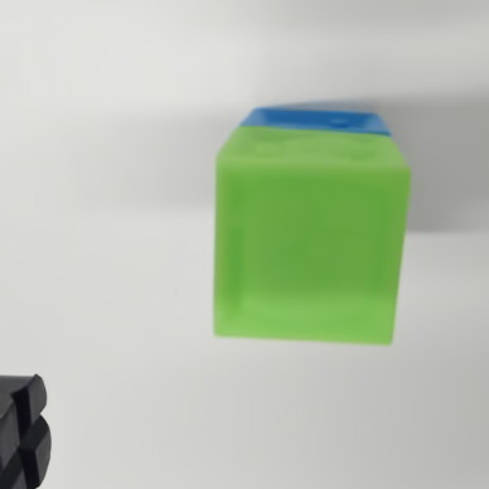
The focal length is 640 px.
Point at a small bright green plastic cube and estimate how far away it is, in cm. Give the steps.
Position in the image: (310, 194)
Endpoints: (217, 220), (405, 230)
Size in the image = √((405 − 217)² + (230 − 220)²) = 188 px
Actual size ≈ 5.2 cm
Depth = focal length × actual size ÷ size in the image = 640 × 5.2 ÷ 188 = 17.7 cm
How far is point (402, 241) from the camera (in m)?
0.178
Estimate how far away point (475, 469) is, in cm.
32.5
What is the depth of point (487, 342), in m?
0.304
